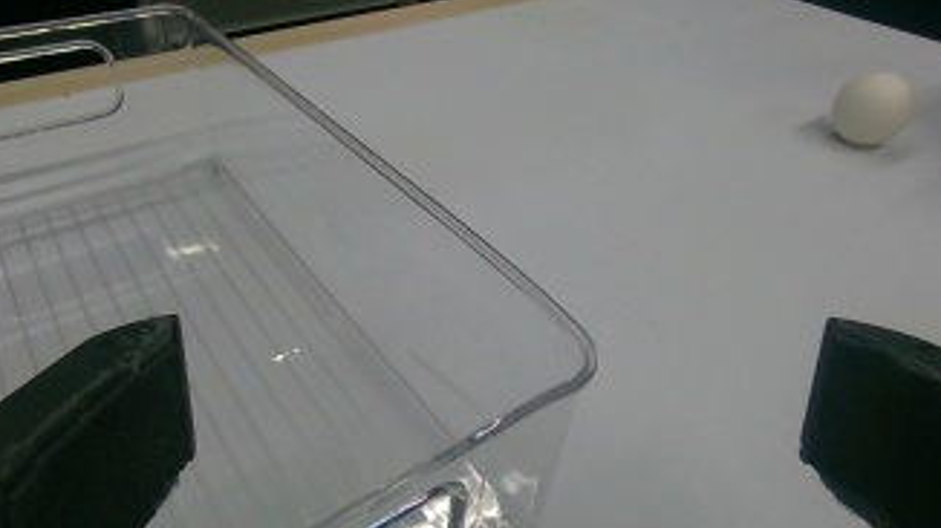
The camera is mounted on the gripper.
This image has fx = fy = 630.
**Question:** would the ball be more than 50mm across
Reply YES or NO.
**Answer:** NO

